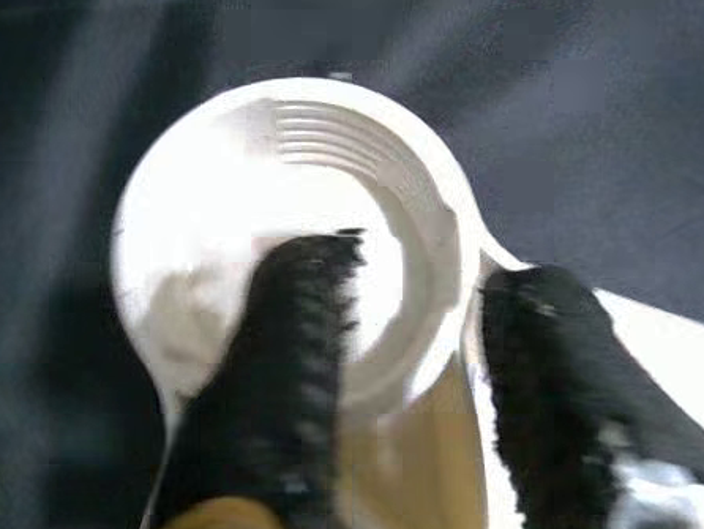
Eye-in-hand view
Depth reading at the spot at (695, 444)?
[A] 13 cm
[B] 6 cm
B

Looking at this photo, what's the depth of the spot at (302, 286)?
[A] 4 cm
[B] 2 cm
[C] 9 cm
C

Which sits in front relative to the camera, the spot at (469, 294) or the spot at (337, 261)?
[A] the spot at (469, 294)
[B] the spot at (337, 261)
B

